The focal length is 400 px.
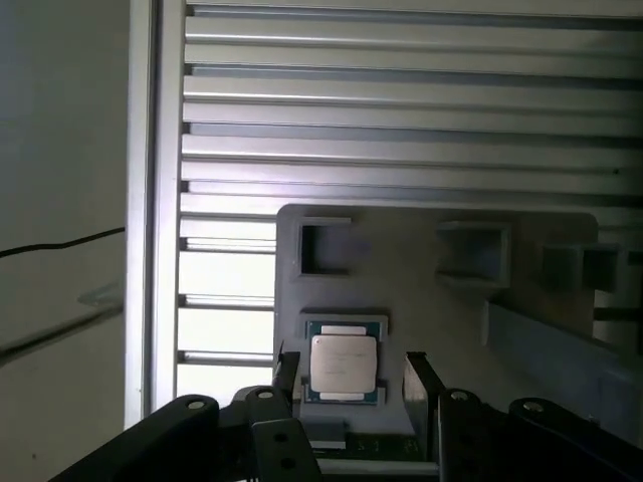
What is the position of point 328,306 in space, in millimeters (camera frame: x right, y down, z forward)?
(4, 41, 267)

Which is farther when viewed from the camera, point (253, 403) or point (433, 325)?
point (433, 325)

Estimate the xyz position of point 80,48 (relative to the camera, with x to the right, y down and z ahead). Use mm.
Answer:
(-671, -548, 1090)

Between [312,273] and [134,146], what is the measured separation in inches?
6.04

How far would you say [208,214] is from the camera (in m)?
0.274

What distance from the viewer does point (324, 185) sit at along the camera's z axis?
0.272 meters

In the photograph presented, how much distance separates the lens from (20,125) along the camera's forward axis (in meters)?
1.100

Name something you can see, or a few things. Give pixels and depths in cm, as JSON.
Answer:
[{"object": "grey fixture plate", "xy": [423, 300], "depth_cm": 26.7}, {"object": "cpu", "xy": [344, 363], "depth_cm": 25.5}]

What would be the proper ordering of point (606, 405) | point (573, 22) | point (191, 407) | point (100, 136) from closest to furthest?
point (191, 407) < point (606, 405) < point (573, 22) < point (100, 136)

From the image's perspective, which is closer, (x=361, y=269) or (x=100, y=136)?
(x=361, y=269)

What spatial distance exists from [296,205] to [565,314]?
0.649ft

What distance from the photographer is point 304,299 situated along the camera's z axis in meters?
0.267

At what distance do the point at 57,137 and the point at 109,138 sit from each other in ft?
0.479

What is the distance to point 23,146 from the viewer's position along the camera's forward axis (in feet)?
3.615

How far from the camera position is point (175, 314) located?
27.6cm

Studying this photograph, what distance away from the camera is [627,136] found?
0.269 m

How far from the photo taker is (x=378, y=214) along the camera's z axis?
0.873 ft

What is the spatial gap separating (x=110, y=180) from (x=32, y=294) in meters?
0.393
